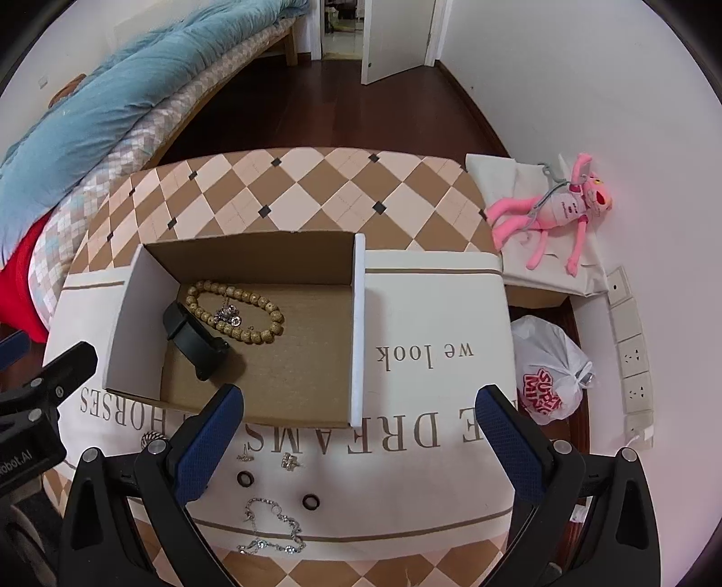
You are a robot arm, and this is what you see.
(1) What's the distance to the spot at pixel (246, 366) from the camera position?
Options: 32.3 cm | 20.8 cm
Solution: 20.8 cm
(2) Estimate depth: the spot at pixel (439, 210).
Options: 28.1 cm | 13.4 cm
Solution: 28.1 cm
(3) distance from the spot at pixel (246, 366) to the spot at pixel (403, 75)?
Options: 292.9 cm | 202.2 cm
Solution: 202.2 cm
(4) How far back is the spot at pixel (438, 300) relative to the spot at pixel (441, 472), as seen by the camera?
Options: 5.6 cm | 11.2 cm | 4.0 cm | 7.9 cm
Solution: 5.6 cm
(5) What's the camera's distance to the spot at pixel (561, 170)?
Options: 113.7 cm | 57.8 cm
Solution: 57.8 cm
